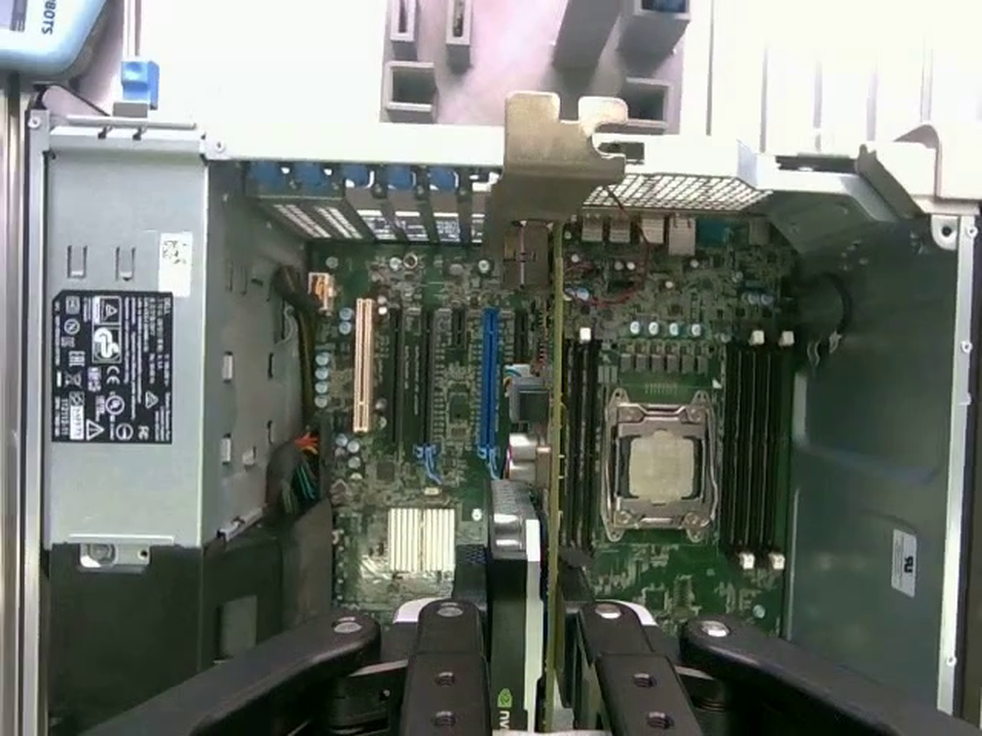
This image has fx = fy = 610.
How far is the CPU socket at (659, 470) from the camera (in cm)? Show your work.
True span ~ 8.2 cm
Opposite edges: (659, 405), (659, 528)
Span in the image = 528 - 405 = 123 px
Distance = focal length * true span / span in the image = 610 * 8.2 / 123 = 40.7 cm
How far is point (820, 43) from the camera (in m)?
0.425
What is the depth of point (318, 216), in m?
0.326
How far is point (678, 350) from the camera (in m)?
0.403
